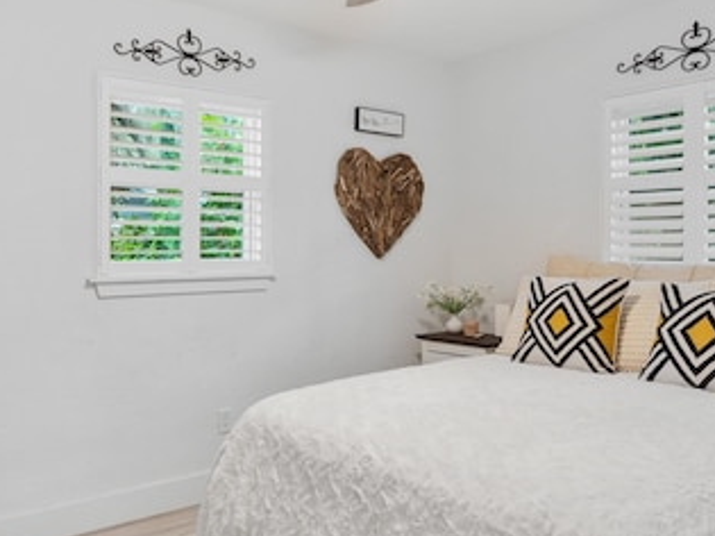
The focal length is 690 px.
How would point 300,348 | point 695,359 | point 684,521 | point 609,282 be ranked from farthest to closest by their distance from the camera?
point 300,348, point 609,282, point 695,359, point 684,521

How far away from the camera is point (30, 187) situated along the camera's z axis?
2.78 metres

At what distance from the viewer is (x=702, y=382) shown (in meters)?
2.54

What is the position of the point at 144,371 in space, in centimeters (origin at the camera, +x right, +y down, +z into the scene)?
(-100, 47, 315)

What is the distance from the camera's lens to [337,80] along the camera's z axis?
3.86 metres

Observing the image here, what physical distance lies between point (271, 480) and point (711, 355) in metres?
1.58

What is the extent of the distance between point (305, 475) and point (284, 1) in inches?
87.5

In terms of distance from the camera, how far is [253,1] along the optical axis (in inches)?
126

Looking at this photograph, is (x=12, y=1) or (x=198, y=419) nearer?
(x=12, y=1)

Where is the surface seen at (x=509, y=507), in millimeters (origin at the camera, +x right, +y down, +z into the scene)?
(324, 519, 1570)

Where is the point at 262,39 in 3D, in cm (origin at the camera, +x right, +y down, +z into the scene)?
(-51, -119, 352)

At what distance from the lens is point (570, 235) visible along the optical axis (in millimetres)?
3850

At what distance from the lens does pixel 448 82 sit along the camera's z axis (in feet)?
14.6

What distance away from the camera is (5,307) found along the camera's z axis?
2726 mm

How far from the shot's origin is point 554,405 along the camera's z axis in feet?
7.54

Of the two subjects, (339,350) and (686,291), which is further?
(339,350)

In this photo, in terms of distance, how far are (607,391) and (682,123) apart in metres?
1.61

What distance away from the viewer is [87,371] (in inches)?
117

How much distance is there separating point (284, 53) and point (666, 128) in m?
1.94

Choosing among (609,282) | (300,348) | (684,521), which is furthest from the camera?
(300,348)

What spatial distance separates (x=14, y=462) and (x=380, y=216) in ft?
7.51

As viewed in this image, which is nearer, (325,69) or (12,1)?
(12,1)

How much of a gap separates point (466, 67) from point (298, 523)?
3199 mm
